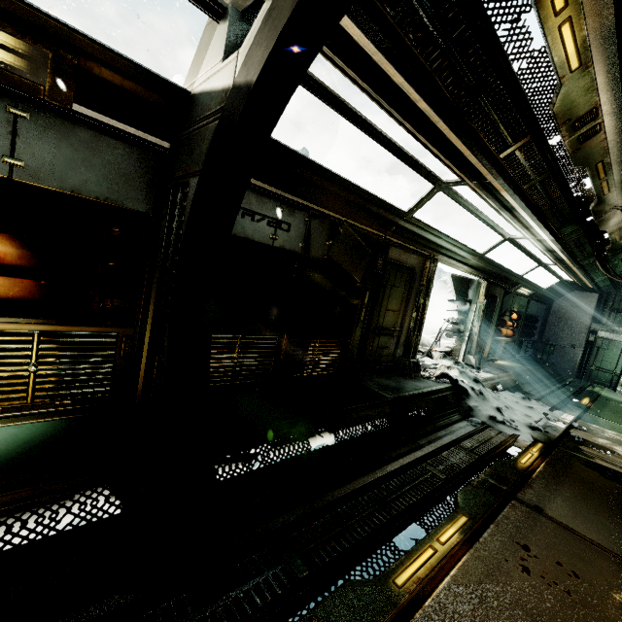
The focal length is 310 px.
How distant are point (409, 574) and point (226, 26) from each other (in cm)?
449

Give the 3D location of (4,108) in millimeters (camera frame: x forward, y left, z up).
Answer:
(2361, 2328, 1539)

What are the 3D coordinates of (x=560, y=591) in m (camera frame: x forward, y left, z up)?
(2.70, -2.16, -2.43)

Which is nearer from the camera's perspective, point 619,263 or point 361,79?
point 361,79

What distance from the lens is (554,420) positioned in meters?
7.34

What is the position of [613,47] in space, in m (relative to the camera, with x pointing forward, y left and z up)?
(2.72, -2.64, 2.31)

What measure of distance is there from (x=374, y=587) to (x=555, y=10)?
4.63 m

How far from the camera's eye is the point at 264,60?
190cm

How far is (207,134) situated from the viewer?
8.02 ft

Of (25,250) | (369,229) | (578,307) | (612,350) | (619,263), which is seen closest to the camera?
(25,250)

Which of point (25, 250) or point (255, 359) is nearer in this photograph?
point (25, 250)

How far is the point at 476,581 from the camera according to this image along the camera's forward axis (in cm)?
262

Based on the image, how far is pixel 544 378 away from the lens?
40.9ft

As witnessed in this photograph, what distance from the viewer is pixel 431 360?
952 centimetres

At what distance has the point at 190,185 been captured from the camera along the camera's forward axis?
2.62 metres

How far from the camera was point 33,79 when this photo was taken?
2.31 metres

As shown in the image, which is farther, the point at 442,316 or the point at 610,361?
the point at 442,316

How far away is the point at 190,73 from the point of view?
9.24ft

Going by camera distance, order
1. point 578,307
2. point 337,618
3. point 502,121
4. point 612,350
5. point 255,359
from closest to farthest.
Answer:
point 337,618, point 502,121, point 255,359, point 612,350, point 578,307

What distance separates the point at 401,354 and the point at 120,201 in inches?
238

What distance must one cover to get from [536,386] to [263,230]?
1175 centimetres

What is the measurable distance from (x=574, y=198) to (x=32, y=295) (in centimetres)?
757

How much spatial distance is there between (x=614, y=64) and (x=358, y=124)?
2.38 meters
